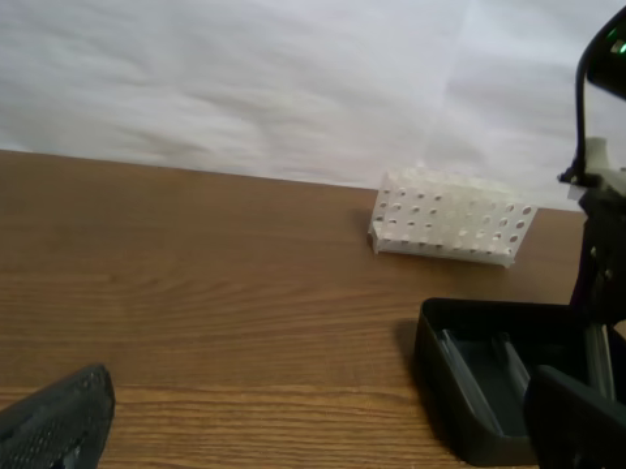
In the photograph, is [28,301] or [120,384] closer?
[120,384]

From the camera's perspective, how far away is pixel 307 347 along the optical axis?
0.351 metres

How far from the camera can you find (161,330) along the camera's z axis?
34.0 cm

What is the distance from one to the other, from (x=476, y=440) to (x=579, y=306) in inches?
5.38

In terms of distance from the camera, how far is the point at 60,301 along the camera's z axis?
349 mm

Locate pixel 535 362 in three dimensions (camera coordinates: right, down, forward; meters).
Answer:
(0.200, 0.116, 0.375)

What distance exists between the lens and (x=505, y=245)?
0.518m

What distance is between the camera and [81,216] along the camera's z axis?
1.522ft

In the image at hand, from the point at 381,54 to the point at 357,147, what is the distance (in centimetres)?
13.3

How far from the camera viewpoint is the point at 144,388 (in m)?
0.292

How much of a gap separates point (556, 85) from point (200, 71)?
512 millimetres

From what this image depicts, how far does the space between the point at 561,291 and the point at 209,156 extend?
0.497 meters

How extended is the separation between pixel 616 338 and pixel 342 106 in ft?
1.389

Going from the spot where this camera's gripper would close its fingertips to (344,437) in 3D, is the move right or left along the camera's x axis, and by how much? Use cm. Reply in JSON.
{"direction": "right", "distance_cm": 2.1}

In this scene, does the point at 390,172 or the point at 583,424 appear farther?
the point at 390,172

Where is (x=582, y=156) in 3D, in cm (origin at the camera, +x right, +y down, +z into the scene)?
(21.3, -6.1, 32.9)

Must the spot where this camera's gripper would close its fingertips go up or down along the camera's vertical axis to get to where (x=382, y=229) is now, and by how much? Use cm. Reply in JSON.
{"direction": "up", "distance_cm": 4.1}

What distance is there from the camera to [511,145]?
659 mm

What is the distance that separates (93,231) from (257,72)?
0.954 ft

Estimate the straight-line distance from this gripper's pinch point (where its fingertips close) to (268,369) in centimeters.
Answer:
24.0

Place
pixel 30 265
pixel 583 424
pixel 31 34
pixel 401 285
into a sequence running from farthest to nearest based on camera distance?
pixel 31 34
pixel 401 285
pixel 30 265
pixel 583 424

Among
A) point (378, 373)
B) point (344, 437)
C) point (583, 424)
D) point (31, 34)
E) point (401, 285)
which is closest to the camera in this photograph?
point (583, 424)

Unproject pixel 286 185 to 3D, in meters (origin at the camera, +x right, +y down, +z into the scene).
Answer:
(-0.039, -0.072, 0.623)

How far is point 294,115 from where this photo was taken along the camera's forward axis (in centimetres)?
59.7

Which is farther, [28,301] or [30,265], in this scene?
[30,265]

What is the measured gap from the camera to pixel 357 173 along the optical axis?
25.71 inches

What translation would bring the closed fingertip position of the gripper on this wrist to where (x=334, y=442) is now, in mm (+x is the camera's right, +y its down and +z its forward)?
(13, 103, 183)
